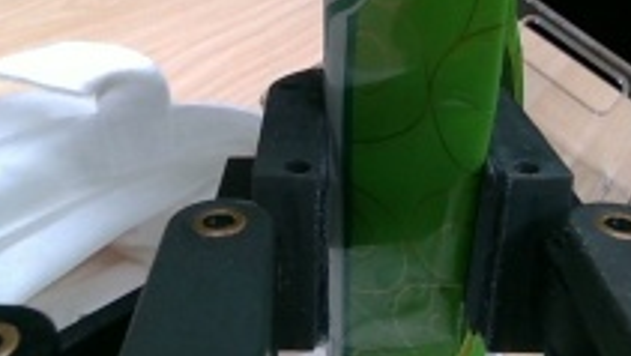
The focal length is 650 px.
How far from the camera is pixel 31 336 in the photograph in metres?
0.064

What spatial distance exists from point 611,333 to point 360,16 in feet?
0.147

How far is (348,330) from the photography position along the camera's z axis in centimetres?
10.0

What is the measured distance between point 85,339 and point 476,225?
0.166 ft

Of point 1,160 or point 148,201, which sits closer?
point 1,160

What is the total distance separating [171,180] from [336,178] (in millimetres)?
162

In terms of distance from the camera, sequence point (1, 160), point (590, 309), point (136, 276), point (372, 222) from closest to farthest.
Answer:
point (590, 309), point (372, 222), point (1, 160), point (136, 276)

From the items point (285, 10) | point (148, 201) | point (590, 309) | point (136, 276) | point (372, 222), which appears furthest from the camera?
point (285, 10)

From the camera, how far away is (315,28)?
0.465 metres

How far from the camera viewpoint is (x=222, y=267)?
70mm

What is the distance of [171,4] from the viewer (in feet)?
1.399

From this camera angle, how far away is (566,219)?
0.079 meters

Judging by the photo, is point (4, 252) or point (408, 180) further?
point (4, 252)

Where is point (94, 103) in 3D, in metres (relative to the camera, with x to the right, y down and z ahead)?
(-0.071, -0.025, 0.212)

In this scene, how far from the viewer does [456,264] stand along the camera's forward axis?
0.092 m

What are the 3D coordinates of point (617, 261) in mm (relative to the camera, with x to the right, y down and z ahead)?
(33, 9, 70)

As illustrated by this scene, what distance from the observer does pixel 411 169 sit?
86 millimetres

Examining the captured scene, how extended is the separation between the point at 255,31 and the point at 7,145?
9.93 inches

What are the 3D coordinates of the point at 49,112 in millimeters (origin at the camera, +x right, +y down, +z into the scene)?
(-87, -22, 216)

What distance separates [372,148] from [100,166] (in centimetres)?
16.1

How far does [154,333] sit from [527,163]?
0.051 m

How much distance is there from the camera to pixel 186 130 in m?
0.227

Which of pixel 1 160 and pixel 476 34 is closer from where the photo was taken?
pixel 476 34
